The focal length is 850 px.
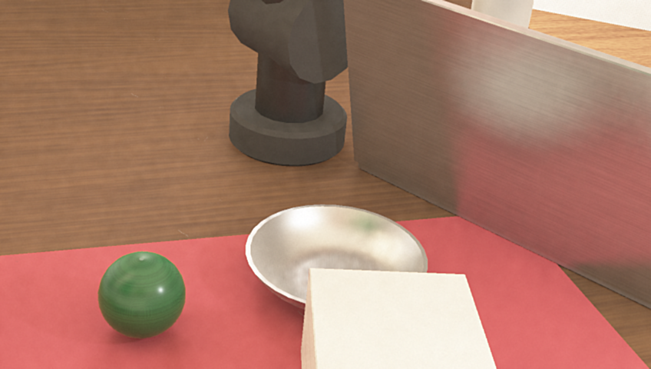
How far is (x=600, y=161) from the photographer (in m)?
0.602

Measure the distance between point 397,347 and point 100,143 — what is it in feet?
1.401

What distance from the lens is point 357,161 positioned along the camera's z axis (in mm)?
794

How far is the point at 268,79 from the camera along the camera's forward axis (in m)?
0.778

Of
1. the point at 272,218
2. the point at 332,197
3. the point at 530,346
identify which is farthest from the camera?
the point at 332,197

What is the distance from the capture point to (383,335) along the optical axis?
19.08 inches

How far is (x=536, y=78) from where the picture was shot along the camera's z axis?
0.601 metres

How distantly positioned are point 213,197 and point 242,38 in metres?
0.158

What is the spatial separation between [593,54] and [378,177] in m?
0.272

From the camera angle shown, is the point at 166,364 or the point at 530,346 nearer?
the point at 166,364

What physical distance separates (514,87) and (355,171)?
216mm

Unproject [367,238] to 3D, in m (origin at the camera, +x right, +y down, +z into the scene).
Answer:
(0.033, 0.043, 0.673)

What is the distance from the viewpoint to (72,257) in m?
0.637

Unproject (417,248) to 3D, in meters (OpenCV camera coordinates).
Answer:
(0.069, 0.048, 0.642)

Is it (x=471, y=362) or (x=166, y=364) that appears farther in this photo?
(x=166, y=364)

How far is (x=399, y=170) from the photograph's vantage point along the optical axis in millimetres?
760

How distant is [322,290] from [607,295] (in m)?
0.263

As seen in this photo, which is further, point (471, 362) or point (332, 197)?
point (332, 197)

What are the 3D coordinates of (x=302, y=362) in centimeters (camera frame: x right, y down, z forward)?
(-1.5, 11.6, 55.5)

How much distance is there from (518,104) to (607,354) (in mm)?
188

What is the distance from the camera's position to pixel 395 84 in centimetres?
70.1

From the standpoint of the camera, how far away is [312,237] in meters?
0.672

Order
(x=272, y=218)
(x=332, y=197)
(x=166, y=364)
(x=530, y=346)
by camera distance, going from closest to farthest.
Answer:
(x=166, y=364) → (x=530, y=346) → (x=272, y=218) → (x=332, y=197)
